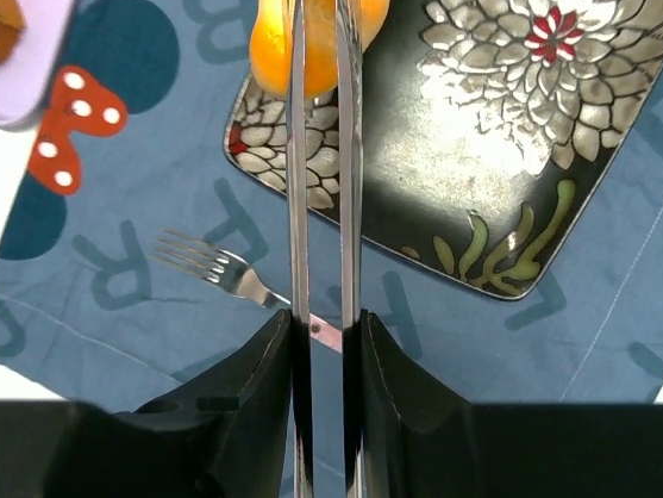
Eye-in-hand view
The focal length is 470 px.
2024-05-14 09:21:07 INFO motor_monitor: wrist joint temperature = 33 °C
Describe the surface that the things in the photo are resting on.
They are on a blue cloth printed with darker letters and shapes.

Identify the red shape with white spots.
It is a polka-dot bow printed on the cloth.

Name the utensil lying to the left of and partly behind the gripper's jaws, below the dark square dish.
A fork

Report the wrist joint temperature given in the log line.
33 °C

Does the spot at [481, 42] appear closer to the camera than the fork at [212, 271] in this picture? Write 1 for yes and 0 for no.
1

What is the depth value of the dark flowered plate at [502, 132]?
Approximately 255 mm.

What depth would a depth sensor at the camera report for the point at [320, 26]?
Approximately 165 mm.

